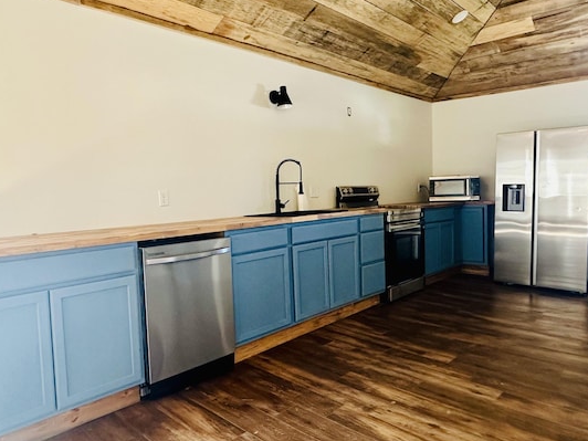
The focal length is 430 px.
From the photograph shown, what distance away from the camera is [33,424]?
2015 millimetres

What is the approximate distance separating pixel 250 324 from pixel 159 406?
79 cm

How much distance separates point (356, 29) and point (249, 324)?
2721 mm

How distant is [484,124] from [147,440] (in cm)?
527

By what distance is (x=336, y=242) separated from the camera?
366 cm

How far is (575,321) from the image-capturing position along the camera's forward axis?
11.8 feet

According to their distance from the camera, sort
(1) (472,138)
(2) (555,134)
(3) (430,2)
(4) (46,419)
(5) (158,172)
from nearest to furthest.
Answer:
1. (4) (46,419)
2. (5) (158,172)
3. (3) (430,2)
4. (2) (555,134)
5. (1) (472,138)

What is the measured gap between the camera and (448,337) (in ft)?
10.8

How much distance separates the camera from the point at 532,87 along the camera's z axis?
5.14m

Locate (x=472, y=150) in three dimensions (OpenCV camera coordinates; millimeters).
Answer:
(2370, -927, 5696)

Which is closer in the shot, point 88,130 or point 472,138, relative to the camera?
point 88,130

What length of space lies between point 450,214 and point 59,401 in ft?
14.9

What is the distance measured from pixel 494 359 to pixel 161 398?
6.98 ft

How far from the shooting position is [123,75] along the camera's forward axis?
2.78 meters

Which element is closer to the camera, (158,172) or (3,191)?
(3,191)

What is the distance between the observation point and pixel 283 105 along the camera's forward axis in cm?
371

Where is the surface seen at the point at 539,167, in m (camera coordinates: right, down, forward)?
(2.57, -0.56, 4.50)

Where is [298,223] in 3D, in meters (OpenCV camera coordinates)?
(0.04, 0.02, 3.29)

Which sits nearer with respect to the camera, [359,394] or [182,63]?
[359,394]

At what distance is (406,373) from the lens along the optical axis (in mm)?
2699

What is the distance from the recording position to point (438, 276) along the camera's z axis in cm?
516

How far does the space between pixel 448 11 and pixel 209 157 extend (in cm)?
260

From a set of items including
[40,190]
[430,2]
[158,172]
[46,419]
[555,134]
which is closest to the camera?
[46,419]
